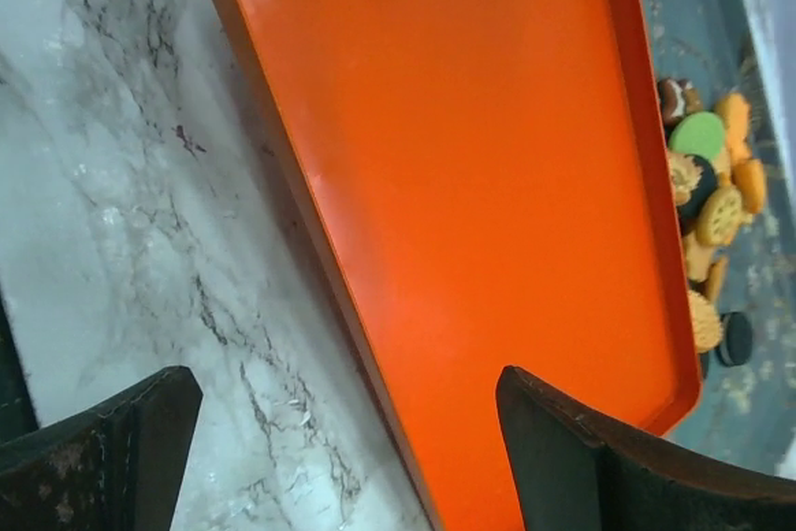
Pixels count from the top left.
Compared with the fingertips, the tray at <469, 145> sits off to the side by 5.4 centimetres right.
From the look of it, the tray at <469, 145> is 23.6 centimetres from the camera.
